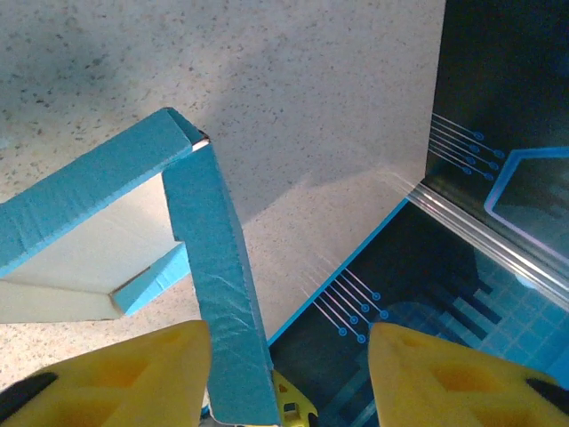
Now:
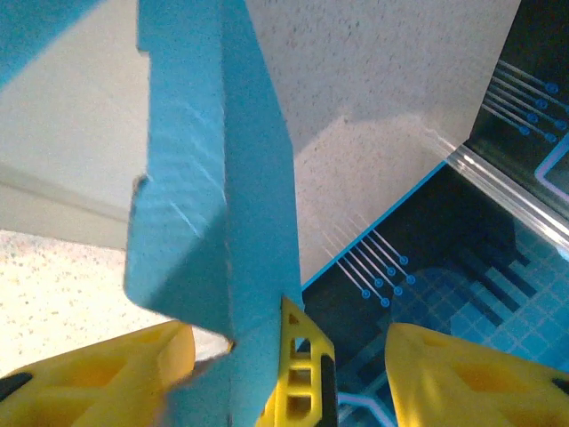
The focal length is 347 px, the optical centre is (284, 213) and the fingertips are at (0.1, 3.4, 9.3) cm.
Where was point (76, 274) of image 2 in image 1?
[46, 340]
